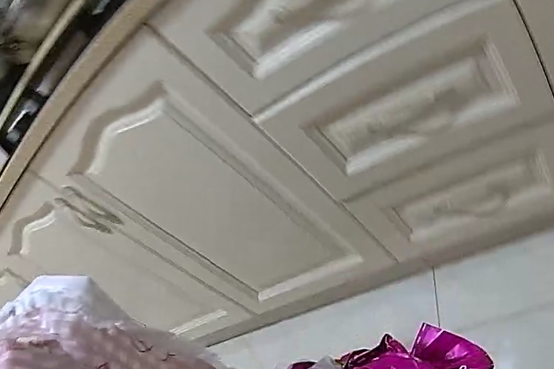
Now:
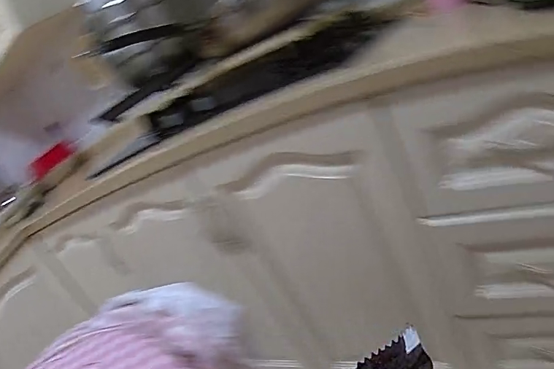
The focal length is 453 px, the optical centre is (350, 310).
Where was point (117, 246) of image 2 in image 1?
[20, 269]
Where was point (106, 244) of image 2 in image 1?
[13, 273]
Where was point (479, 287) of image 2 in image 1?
[346, 163]
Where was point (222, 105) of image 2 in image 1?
[44, 98]
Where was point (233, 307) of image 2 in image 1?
[82, 277]
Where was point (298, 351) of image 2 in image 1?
[218, 300]
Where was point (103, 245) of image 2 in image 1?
[12, 275]
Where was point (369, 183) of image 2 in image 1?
[185, 106]
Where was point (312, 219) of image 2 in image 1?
[156, 164]
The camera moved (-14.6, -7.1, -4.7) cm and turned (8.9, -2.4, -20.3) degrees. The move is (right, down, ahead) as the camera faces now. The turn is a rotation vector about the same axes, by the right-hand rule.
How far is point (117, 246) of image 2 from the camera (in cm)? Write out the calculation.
Match in image 1: (20, 269)
Lens distortion: too large to triangulate
Estimated depth ≈ 104.8 cm
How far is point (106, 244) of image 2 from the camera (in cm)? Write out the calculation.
Match in image 1: (13, 273)
Lens distortion: too large to triangulate
Estimated depth ≈ 106.2 cm
